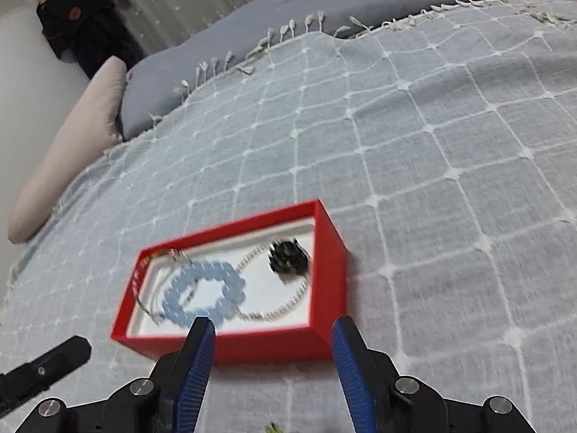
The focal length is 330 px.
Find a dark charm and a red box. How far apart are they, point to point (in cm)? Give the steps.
Dark charm: at (289, 260), depth: about 20.6 cm
Red box: at (295, 343), depth: about 17.8 cm
Difference across the image: about 4.6 cm
Depth difference = 20.6 - 17.8 = 2.8 cm
Total distance = sqrt(difference across the image^2 + depth difference^2) = sqrt(4.6^2 + 2.8^2) = 5.4 cm
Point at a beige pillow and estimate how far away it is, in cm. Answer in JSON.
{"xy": [87, 133], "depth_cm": 76.5}
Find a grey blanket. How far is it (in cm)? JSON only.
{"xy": [500, 166], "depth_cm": 21.1}
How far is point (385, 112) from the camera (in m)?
0.318
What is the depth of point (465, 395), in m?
0.143
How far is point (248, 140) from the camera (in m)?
0.439
